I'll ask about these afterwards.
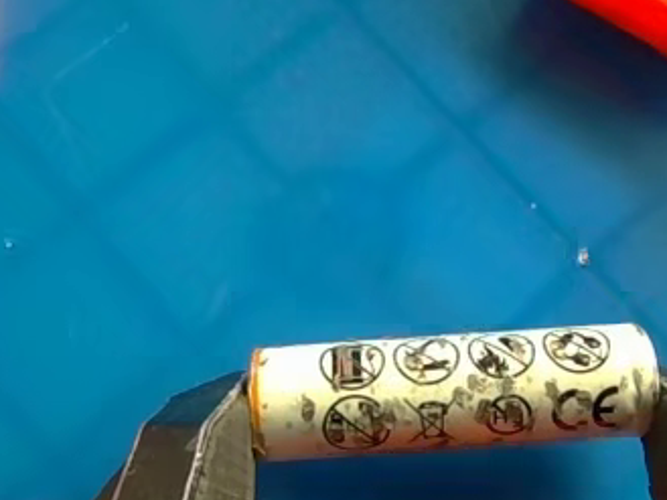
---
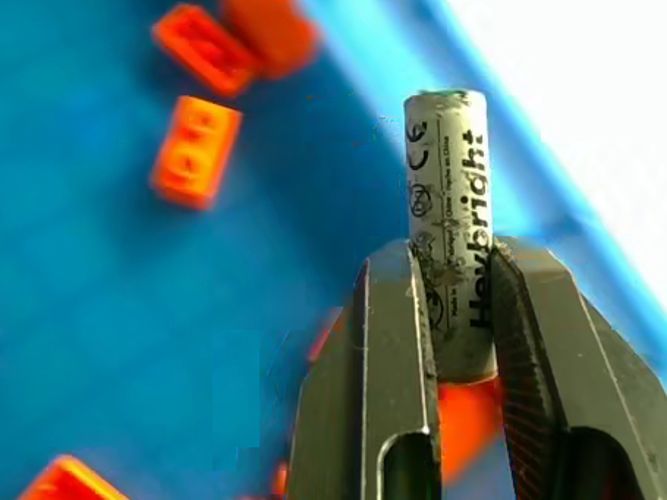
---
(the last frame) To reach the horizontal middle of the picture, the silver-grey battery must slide left.
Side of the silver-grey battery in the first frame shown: right.
